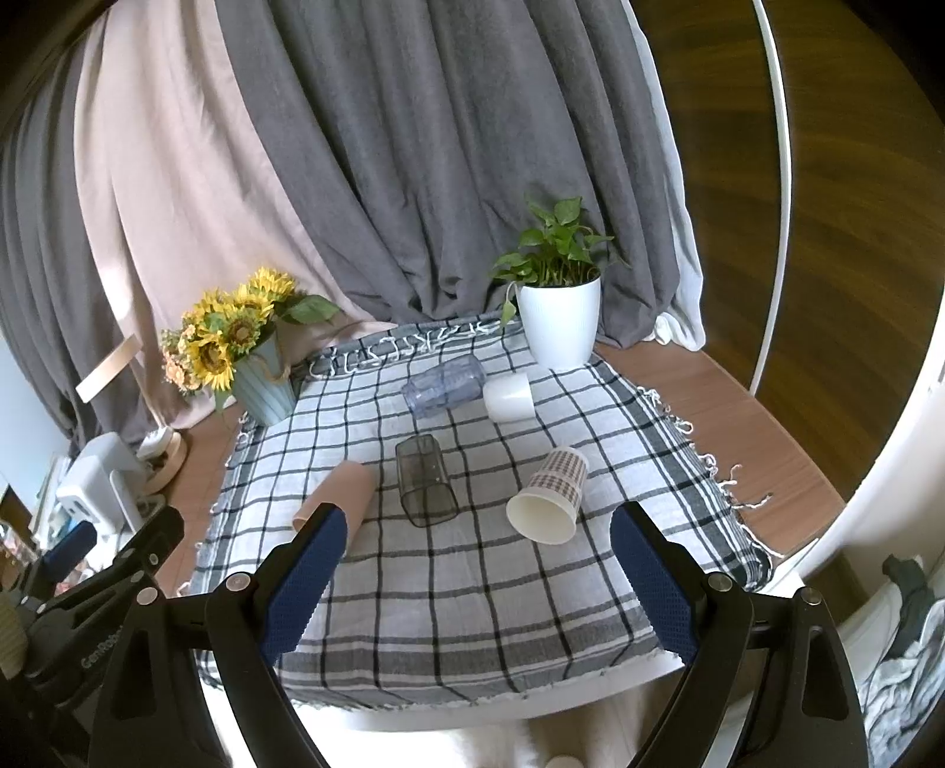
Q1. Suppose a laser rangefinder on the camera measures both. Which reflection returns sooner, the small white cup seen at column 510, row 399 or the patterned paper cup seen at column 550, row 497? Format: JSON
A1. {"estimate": "the patterned paper cup"}

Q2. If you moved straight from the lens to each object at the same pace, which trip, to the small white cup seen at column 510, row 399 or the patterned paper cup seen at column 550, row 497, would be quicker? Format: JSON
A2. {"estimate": "the patterned paper cup"}

